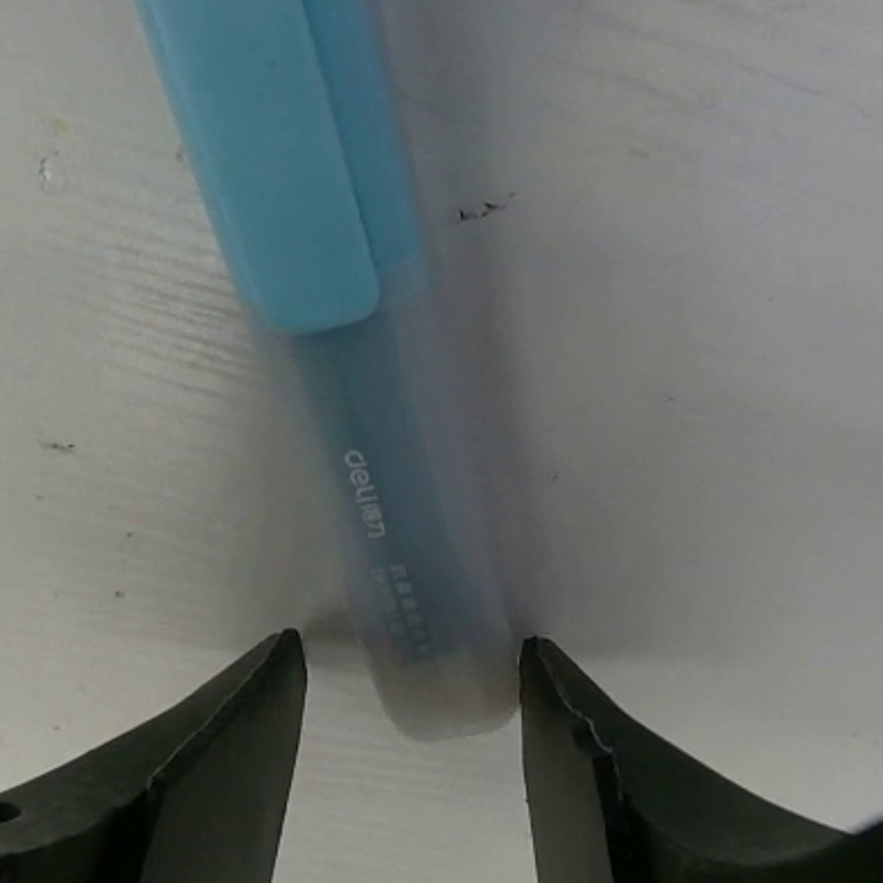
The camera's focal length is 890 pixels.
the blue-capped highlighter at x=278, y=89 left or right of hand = left
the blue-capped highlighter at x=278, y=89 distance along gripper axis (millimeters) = 14
